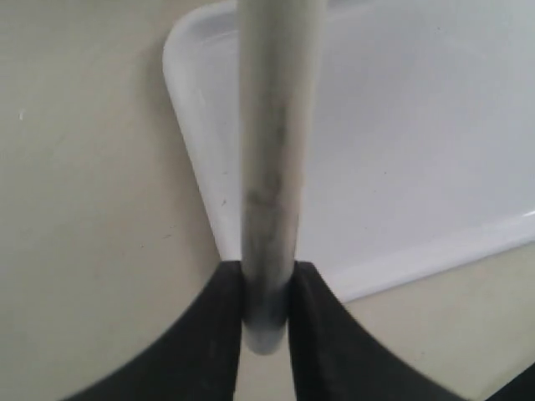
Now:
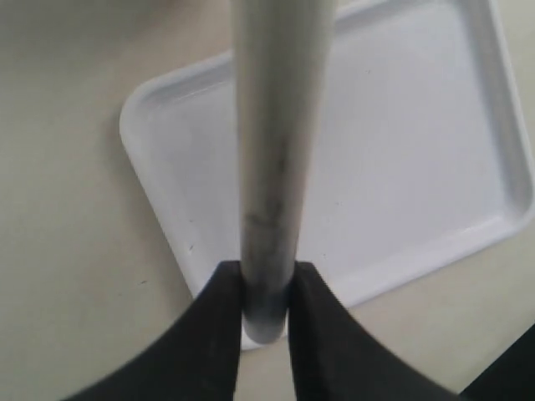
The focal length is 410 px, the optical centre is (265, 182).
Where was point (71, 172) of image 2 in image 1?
[104, 104]
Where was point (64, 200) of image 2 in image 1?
[94, 135]
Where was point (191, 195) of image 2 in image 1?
[231, 145]
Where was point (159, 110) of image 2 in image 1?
[206, 45]
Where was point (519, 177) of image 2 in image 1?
out of view
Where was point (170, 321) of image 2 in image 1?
[194, 280]
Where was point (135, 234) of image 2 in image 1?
[166, 181]
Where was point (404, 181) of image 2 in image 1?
[463, 154]
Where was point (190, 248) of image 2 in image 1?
[223, 203]
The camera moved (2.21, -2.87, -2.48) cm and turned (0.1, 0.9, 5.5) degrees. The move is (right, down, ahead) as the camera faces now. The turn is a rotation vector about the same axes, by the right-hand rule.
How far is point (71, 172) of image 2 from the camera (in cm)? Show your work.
Match in image 1: (104, 104)
Lens distortion: small
With the camera's turn undone = (104, 104) rotated by (-0.1, -0.9, -5.5) degrees = (90, 120)
Disparity in y = 120 − 172 = -52 px
Pixels from centre = 120 − 182 = -62 px
Depth = (focal length × move down − pixels from centre × move ahead) / disparity = (410 × (-2.87) − (-62) × (-2.48)) / (-52) = (-1176.7 − 153.76) / (-52) = -1330.46 / (-52) = 25.6 cm
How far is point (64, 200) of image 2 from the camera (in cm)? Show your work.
Match in image 1: (94, 135)
Lens distortion: small
With the camera's turn undone = (94, 135) rotated by (-0.1, -0.9, -5.5) degrees = (83, 152)
Disparity in y = 152 − 200 = -48 px
Pixels from centre = 152 − 182 = -30 px
Depth = (focal length × move down − pixels from centre × move ahead) / disparity = (410 × (-2.87) − (-30) × (-2.48)) / (-48) = (-1176.7 − 74.4) / (-48) = -1251.1 / (-48) = 26.1 cm
